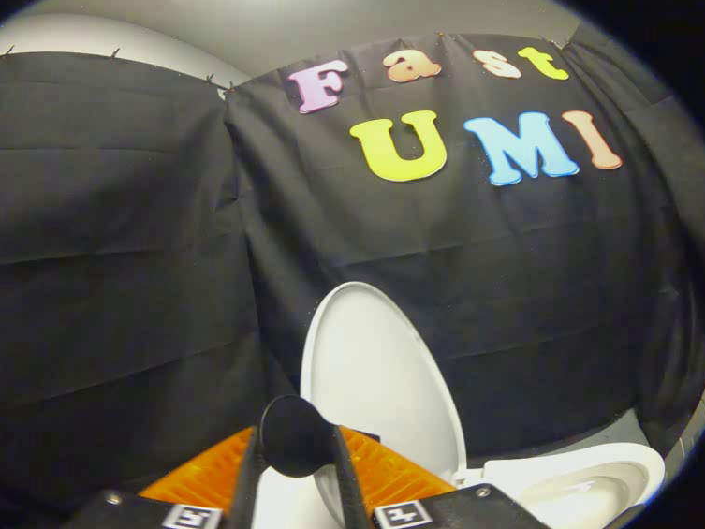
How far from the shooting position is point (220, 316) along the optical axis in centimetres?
90.0

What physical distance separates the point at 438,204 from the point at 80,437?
4.202 feet

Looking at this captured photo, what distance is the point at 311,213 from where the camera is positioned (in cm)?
104.6

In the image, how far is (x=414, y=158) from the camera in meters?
0.988

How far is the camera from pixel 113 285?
61.9 centimetres

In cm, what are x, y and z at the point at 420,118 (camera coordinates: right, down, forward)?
(26.9, -60.8, 98.3)

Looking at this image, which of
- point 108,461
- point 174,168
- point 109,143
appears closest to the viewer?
point 108,461

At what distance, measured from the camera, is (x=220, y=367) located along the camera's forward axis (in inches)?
33.10

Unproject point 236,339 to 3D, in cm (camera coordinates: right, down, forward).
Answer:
(-38.0, 28.1, 93.0)

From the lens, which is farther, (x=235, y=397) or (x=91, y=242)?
(x=235, y=397)

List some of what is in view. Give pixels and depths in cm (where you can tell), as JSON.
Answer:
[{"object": "toilet lid", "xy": [377, 374]}, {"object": "round dark knob", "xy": [293, 434]}, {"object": "black cloth wall", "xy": [59, 261], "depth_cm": 49.3}, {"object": "toilet bowl", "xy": [583, 485]}]

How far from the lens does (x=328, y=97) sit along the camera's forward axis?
1073mm

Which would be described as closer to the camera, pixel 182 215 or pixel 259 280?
pixel 182 215

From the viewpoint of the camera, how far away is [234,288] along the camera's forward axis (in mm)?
982

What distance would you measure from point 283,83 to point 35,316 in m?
1.352

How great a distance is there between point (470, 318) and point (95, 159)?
1.293m

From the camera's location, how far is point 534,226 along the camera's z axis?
35.00 inches

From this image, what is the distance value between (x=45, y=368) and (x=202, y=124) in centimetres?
115.2
